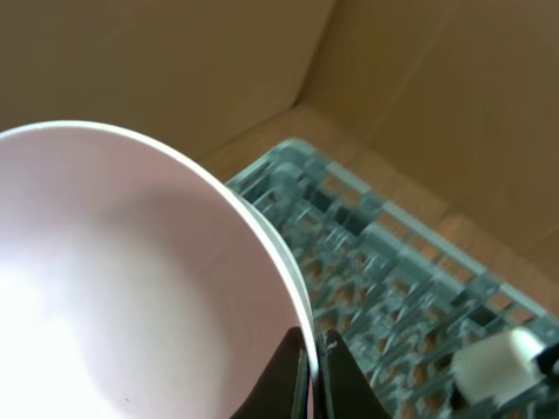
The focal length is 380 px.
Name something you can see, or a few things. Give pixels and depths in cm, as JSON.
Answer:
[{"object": "bowl", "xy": [91, 291], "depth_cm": 13.7}]

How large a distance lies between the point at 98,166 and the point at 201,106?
43.0 centimetres

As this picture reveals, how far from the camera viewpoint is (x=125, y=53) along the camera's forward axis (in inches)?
14.40

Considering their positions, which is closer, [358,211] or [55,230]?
[55,230]

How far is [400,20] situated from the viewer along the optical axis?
0.642 m

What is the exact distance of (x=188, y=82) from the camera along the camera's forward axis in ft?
1.546

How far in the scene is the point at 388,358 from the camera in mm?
466

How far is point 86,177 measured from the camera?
123 mm

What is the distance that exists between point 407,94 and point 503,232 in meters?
0.328

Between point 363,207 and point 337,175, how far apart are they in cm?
5.8

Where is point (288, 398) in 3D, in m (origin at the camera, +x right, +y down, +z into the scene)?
(0.002, 0.030, 0.061)

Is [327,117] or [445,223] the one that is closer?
[445,223]

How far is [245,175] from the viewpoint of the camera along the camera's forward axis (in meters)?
0.472

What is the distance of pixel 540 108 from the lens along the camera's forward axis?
577mm

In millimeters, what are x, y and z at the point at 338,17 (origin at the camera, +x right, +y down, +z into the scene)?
(110, -359, 703)

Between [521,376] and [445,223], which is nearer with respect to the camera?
[521,376]

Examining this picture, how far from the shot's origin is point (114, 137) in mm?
112

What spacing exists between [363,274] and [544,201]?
1.262 feet
